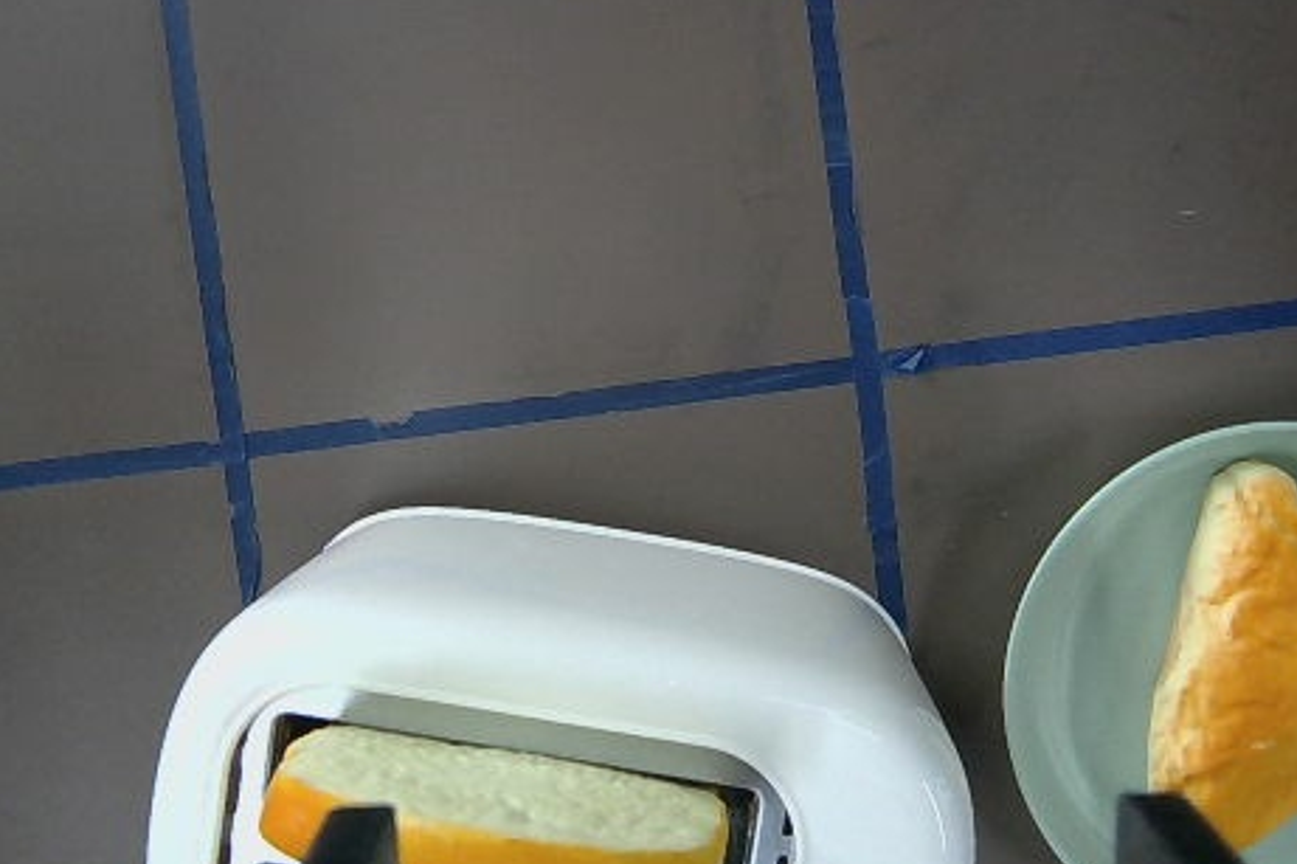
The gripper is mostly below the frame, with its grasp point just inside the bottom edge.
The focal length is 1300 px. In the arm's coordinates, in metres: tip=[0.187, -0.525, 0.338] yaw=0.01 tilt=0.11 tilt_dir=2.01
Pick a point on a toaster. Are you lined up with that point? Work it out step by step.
Toaster: at (749, 676)
Going straight down, the gripper lands at: (728, 519)
Error right in the image ≈ 0.004 m
Error up in the image ≈ -0.024 m
Image right, in the arm's axes = (cos(yaw), sin(yaw)) = (cos(0.01), sin(0.01)) = (1.000, 0.010)
Image up, in the arm's axes = (-sin(yaw), cos(yaw)) = (-0.010, 1.000)
Move = error right · image right + error up · image up = 0.004 · (1.000, 0.010) + (-0.024) · (-0.010, 1.000) = (0.004, -0.024) m
New position = tip + move = (0.187, -0.525) + (0.004, -0.024) = (0.191, -0.549) m
Distance to move = √(0.004² + (-0.024)²) = 0.024 m
Lined up (within 0.02 m)? 0.024 ≥ 0.02, so no
